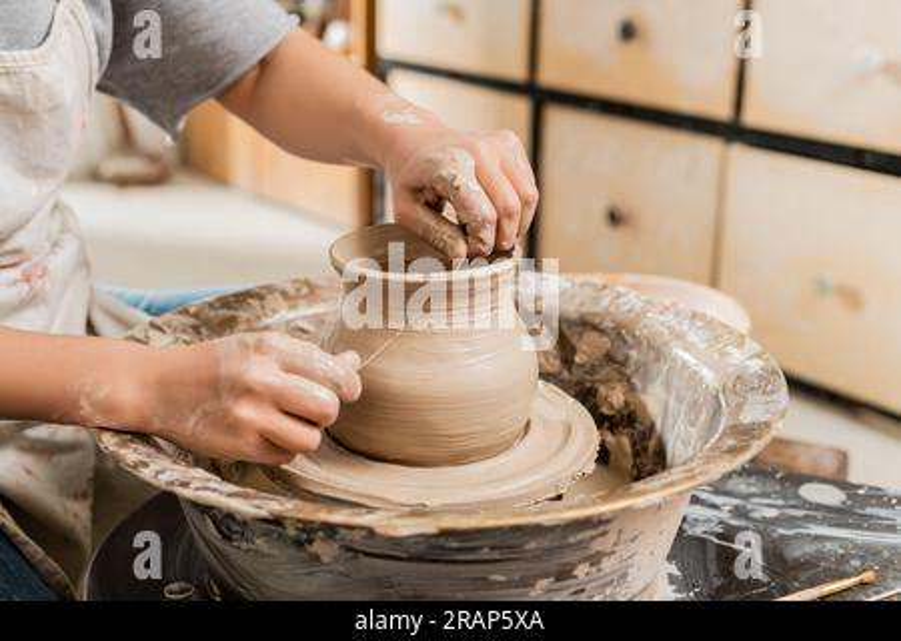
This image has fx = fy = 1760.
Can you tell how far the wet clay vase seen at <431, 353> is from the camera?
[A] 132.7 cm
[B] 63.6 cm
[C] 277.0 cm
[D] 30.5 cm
[A]
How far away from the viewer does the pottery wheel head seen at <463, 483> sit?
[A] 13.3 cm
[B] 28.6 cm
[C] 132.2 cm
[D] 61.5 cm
[C]
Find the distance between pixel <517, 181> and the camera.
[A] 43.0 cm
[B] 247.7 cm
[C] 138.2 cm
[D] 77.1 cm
[C]
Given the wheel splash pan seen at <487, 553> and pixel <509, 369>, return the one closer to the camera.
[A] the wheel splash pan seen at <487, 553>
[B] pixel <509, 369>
[A]
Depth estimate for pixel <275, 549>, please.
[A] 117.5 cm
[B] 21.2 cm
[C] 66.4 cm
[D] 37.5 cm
[A]
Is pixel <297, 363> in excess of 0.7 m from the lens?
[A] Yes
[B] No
[A]
